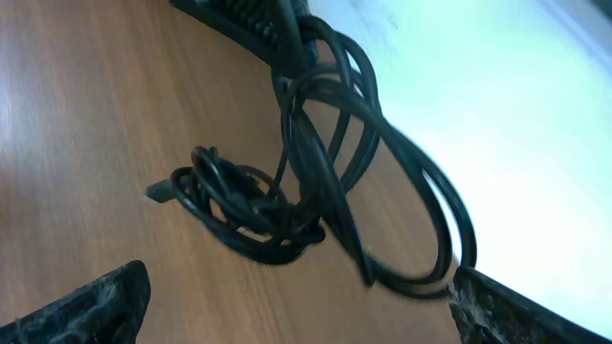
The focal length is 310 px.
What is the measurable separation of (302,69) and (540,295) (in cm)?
59.6

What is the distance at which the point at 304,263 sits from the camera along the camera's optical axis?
1.595 ft

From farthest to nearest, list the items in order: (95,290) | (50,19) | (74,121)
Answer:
(50,19), (74,121), (95,290)

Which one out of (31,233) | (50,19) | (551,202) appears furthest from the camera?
(50,19)

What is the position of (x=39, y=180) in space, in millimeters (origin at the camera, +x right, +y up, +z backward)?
(-336, -12, -391)

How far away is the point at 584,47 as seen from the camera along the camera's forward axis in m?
0.420

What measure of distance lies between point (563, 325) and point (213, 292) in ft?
1.347

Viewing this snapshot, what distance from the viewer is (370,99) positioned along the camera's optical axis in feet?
0.455

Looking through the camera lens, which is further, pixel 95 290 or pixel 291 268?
pixel 291 268

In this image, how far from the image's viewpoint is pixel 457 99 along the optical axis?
1.879 ft

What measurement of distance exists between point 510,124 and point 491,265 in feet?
0.855

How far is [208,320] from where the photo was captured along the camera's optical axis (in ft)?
1.288

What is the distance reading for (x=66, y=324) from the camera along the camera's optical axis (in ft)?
0.203

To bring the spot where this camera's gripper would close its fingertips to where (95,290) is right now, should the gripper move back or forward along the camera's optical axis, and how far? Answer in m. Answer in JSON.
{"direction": "back", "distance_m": 0.023}

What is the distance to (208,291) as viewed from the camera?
409 mm

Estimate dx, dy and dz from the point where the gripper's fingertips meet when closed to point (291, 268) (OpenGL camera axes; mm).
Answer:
(-19, -114, -379)

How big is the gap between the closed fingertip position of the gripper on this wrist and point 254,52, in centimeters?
12.1

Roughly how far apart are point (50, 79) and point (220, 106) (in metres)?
0.253

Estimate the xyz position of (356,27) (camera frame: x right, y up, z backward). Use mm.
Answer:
(126, 344, -742)

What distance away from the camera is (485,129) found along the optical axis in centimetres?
54.2

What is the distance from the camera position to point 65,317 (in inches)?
2.43

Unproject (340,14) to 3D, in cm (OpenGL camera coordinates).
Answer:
(9.4, 39.1, -77.6)

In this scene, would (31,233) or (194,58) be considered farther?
(194,58)

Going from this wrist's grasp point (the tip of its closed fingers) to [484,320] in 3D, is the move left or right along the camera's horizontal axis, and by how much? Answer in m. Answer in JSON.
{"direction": "right", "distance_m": 0.048}

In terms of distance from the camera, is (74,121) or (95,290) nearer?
(95,290)

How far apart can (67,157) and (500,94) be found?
66.5 cm

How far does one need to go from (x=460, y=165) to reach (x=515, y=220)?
13.1cm
